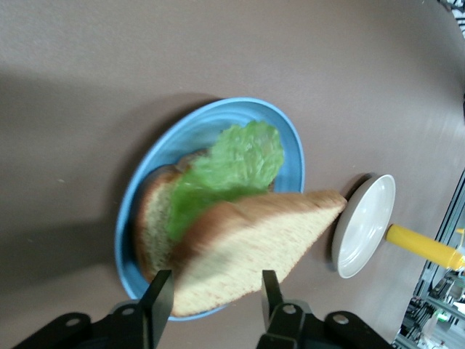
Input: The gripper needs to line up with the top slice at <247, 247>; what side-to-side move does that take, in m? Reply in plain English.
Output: The off-center distance of the top slice at <247, 247> from the gripper centerline is 0.018 meters to the right.
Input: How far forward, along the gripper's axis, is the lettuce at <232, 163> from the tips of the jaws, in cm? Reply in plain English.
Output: The along-axis distance from the fingertips to the lettuce at <232, 163> works out to 5.6 centimeters.
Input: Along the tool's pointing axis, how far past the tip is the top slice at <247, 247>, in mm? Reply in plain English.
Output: Counting only the direction the gripper points, the top slice at <247, 247> is ahead of the jaw tips by 19 millimeters.
